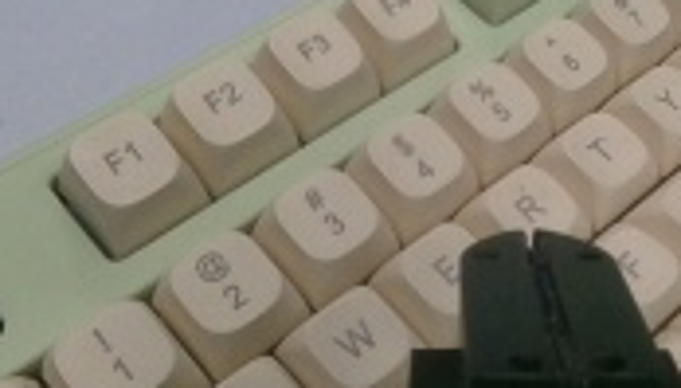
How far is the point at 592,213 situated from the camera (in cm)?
15.0

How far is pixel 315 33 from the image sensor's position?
0.161 m

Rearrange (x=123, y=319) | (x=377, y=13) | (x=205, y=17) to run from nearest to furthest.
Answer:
(x=123, y=319)
(x=377, y=13)
(x=205, y=17)

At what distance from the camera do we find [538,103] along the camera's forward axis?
0.515 feet

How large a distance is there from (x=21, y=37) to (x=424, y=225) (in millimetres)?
119

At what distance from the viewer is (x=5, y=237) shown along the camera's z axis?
0.478 ft

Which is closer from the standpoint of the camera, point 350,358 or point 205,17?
point 350,358

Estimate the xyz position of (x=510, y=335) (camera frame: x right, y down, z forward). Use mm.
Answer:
(17, 14, 80)

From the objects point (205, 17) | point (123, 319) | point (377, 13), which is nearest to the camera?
point (123, 319)

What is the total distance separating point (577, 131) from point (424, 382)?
0.282 feet

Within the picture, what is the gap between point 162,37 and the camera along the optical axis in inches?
8.32

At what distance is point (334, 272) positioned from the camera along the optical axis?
138mm

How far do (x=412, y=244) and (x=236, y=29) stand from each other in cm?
9.2

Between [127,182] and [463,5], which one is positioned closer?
[127,182]

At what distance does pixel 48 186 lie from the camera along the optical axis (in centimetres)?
15.1

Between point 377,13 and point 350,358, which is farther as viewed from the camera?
point 377,13

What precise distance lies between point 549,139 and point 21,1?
0.136 meters

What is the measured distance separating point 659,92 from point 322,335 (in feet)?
0.275

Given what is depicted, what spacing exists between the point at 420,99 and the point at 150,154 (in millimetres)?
52

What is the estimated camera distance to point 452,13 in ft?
0.588

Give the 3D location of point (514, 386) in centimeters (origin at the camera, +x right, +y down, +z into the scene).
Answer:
(1.6, 1.7, 7.4)

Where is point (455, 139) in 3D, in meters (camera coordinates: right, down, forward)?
(0.022, -0.010, 0.155)

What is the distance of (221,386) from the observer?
12.7cm
